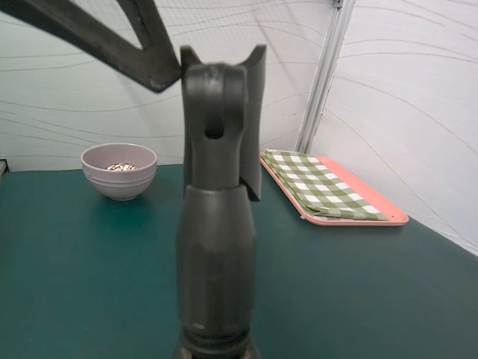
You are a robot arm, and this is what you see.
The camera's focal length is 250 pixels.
The real-world width of the bowl is close to 0.11 meters.
The real-world distance between the bowl at (121,185) and the green checked cloth at (316,187) is approximately 0.40 meters.
Looking through the camera, the green checked cloth is about 0.55 meters away.
